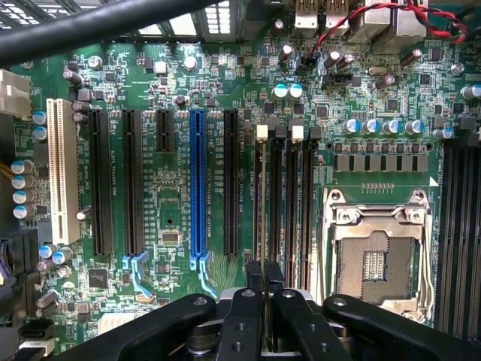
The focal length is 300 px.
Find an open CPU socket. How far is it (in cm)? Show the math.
Pixel: (376, 259)
Edge pixels: (322, 255), (431, 256)
Apparent size = sqrt((431 - 322)^2 + (256 - 255)^2) = 109 px
True size: about 7.4 cm
Depth = focal length * true size / apparent size = 300 * 7.4 / 109 = 20.4 cm
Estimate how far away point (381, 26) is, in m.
0.162
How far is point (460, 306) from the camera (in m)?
0.200
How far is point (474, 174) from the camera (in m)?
0.193
